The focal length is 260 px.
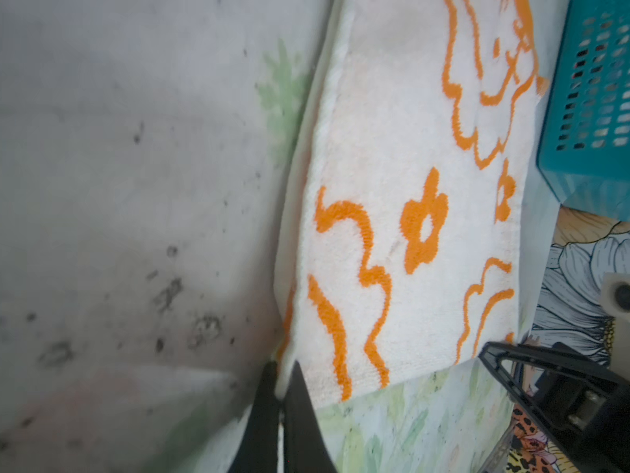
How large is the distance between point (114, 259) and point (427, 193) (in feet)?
0.437

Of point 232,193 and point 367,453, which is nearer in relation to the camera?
point 232,193

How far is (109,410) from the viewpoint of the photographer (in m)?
0.061

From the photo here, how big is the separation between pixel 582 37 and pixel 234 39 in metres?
0.425

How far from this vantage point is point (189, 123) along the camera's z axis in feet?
0.207

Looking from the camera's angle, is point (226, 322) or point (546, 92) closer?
point (226, 322)

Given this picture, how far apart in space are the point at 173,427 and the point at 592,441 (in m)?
0.288

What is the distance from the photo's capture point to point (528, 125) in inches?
10.02

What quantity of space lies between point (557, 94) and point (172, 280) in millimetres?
437

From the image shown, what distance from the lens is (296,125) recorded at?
86mm

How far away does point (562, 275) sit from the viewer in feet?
1.998

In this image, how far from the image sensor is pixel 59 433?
0.055 metres

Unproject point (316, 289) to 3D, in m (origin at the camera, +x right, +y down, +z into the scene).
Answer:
(0.000, 0.018, 0.099)

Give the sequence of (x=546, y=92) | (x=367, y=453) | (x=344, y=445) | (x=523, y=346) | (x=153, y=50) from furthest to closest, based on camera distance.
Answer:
(x=546, y=92), (x=523, y=346), (x=367, y=453), (x=344, y=445), (x=153, y=50)

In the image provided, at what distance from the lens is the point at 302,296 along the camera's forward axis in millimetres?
94

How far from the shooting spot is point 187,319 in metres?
0.072

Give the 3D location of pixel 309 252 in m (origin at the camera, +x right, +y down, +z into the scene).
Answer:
(-0.003, 0.005, 0.093)

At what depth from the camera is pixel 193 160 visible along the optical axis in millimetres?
65

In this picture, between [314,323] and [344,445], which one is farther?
[344,445]

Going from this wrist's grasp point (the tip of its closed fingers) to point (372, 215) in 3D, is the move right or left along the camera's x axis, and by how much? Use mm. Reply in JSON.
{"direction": "right", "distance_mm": 35}

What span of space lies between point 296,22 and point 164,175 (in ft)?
0.195

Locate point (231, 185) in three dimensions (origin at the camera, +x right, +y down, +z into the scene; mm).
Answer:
(-25, -14, 74)

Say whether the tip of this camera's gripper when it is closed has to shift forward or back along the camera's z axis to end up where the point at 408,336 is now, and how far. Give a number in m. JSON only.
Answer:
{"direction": "forward", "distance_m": 0.059}

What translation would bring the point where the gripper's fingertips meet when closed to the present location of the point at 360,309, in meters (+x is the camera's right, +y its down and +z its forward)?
(0.032, -0.019, 0.024)

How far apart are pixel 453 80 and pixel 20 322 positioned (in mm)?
180

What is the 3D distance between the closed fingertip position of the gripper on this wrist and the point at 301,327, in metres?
0.019

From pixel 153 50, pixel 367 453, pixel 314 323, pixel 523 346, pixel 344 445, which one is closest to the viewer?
pixel 153 50
